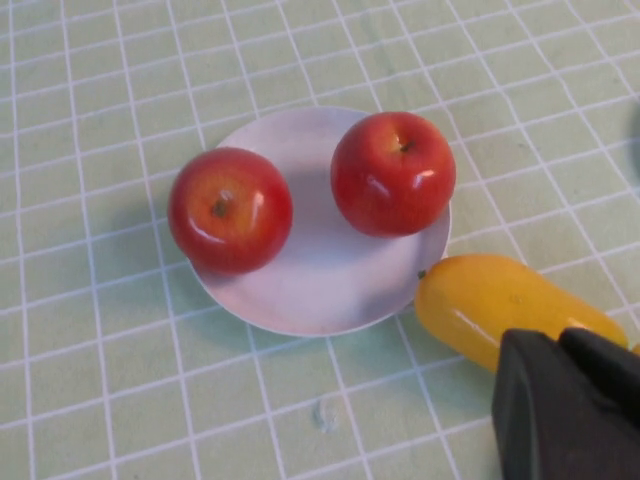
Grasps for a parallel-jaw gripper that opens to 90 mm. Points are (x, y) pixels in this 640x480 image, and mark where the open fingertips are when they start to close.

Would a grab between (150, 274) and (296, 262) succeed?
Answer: No

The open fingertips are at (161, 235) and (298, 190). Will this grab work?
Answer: Yes

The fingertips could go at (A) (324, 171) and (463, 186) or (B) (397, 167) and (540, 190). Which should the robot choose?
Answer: A

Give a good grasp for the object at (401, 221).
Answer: [[323, 173], [463, 181]]

